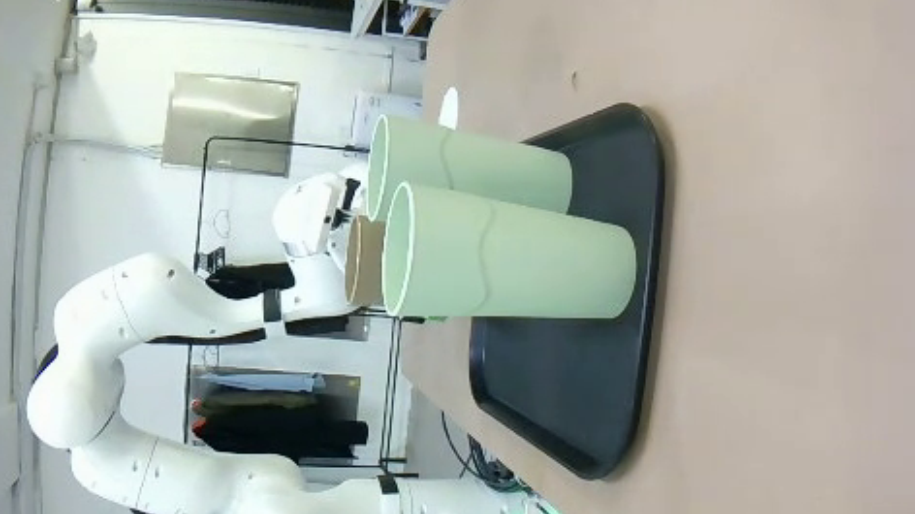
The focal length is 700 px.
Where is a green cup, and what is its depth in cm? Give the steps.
Location: (464, 255)
Edges: (507, 315), (511, 204)
Span in the image = sqrt((511 - 507)^2 + (315 - 204)^2) = 111 px
Physical span: about 7.1 cm
Depth = focal length * physical span / span in the image = 700 * 7.1 / 111 = 44.8 cm
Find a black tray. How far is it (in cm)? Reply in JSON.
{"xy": [559, 381], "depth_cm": 55.9}
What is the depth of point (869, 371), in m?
0.248
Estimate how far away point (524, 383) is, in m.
0.633
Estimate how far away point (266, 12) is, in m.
4.238
